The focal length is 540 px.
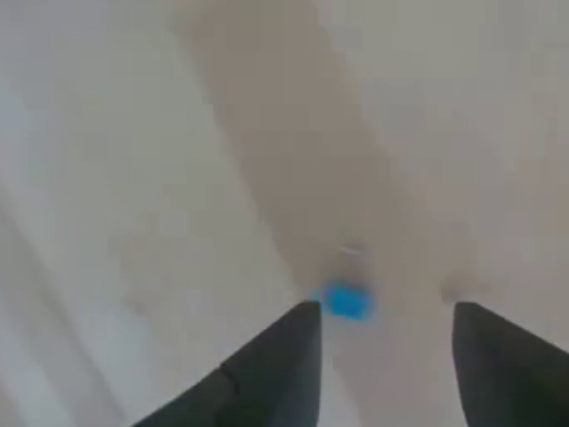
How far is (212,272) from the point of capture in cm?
20.2

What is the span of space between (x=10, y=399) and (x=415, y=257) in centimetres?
18.4

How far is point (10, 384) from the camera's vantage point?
23.8 cm

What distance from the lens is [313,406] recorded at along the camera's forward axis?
93mm

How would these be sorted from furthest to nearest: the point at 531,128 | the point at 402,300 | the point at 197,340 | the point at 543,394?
the point at 197,340
the point at 402,300
the point at 531,128
the point at 543,394

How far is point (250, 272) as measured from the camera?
7.79 inches

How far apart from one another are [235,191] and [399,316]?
0.07 metres

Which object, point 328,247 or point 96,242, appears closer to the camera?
point 328,247

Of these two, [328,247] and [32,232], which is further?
[32,232]

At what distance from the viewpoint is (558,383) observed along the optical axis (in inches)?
2.59

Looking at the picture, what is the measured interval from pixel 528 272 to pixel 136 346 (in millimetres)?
151

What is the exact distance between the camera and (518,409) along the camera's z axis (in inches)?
2.81

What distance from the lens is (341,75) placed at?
17.8 cm

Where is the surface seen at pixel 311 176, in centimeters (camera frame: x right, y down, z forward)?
(1.0, -1.3, 18.6)

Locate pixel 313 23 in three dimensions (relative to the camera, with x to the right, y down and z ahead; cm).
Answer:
(1.0, -6.1, 17.8)

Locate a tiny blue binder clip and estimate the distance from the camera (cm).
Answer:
(346, 300), 18.7 cm

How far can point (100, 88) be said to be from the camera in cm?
20.3

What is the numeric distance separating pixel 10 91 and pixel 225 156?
0.09 metres
